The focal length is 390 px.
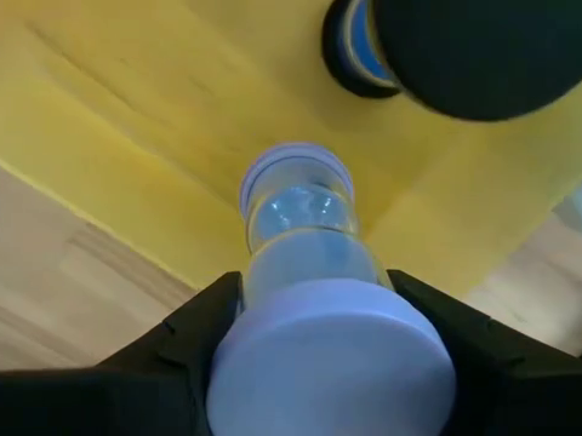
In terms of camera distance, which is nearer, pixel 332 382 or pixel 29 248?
pixel 332 382

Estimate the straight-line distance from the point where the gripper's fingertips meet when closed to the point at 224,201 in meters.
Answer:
0.087

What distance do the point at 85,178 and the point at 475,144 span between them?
17.8 cm

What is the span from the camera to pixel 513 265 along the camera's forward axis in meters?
0.205

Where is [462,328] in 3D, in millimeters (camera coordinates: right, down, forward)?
(31, 20, 72)

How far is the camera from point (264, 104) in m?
0.169

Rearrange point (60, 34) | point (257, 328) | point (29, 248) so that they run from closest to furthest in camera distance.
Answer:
1. point (257, 328)
2. point (60, 34)
3. point (29, 248)

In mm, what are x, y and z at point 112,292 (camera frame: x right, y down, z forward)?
(-90, 37, 195)

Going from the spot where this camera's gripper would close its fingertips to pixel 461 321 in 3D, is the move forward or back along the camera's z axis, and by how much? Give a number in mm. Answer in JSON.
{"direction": "back", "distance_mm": 34}

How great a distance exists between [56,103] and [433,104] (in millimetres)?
158

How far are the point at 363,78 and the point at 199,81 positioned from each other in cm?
6.8

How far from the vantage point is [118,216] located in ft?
0.596

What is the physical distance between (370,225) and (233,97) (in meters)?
0.087

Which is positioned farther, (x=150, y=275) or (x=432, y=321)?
(x=150, y=275)

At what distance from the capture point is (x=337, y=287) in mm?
70

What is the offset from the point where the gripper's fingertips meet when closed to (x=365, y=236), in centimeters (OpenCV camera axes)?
(2.8, -0.9, 8.5)

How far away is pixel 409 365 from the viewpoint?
2.70 inches

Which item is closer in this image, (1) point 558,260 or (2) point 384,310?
(2) point 384,310

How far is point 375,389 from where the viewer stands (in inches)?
2.76

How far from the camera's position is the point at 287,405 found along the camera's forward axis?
7.0 cm

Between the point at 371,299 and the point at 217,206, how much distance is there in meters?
0.127

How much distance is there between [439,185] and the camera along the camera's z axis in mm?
187

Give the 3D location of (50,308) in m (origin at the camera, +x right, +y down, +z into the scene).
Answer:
(-0.122, 0.046, 0.195)

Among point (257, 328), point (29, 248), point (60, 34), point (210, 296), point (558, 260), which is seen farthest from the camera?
point (558, 260)

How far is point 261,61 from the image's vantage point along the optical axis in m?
0.163

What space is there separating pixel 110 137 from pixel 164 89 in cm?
3.2

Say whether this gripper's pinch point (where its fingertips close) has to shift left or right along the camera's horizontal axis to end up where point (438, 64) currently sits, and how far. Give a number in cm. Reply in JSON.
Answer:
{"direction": "right", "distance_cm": 1.8}
